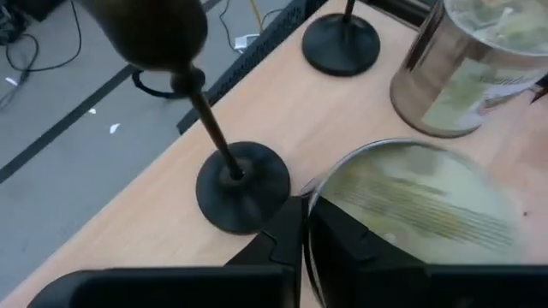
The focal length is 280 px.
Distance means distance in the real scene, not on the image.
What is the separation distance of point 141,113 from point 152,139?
0.17 m

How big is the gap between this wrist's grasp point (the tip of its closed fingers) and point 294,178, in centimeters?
9.8

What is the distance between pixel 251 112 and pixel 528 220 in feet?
0.70

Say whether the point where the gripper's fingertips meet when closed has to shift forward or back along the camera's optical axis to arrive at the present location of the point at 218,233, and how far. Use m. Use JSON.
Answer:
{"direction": "forward", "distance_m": 0.082}

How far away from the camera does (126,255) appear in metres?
0.19

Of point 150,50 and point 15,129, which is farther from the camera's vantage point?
point 15,129

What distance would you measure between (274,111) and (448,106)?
0.12 m

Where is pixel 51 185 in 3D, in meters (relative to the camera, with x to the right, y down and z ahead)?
(-1.051, 0.133, 1.283)

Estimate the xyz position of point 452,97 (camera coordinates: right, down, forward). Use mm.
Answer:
(115, -39, 179)

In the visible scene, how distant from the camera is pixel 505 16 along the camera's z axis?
151 millimetres

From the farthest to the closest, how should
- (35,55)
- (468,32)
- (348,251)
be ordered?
(35,55)
(468,32)
(348,251)

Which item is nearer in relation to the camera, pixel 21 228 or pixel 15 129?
pixel 21 228

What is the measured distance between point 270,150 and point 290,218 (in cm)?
12.6

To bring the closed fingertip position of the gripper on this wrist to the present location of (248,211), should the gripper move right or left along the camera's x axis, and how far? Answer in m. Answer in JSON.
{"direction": "left", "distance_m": 0.029}

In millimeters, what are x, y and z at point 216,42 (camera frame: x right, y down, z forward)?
(-341, -649, 1566)

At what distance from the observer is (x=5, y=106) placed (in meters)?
1.46

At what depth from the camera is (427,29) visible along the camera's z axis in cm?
17.5

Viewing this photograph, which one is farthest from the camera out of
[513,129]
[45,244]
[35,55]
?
[35,55]

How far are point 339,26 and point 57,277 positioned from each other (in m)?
0.28

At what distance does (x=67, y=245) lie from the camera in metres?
0.19

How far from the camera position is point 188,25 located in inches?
2.54

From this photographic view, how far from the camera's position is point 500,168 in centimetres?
20.6

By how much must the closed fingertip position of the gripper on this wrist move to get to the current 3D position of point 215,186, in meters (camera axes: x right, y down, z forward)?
(-0.052, 0.001, 0.083)

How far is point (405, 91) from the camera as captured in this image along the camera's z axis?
207 mm

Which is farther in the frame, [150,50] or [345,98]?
[345,98]

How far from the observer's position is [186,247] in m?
0.19

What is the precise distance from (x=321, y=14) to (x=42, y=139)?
5.415 ft
